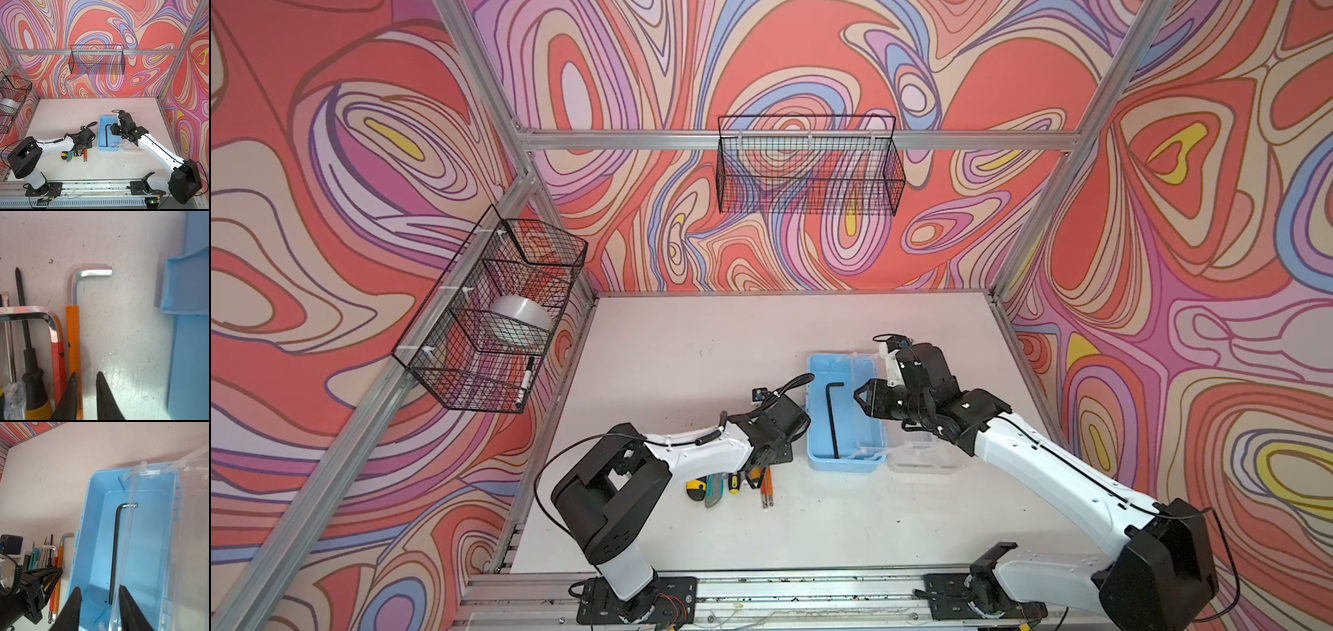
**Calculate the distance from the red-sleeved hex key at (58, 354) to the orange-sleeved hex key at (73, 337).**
18 mm

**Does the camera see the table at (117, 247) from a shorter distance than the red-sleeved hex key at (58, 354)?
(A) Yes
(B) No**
B

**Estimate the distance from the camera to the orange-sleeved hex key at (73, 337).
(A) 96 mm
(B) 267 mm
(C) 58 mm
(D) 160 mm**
A

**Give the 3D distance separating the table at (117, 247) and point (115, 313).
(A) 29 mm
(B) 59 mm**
B

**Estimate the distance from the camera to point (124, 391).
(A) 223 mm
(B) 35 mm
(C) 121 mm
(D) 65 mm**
C

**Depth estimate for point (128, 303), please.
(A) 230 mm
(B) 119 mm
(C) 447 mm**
B

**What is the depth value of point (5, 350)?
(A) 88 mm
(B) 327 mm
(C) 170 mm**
A

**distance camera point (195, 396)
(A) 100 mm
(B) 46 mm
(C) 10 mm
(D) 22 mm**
A

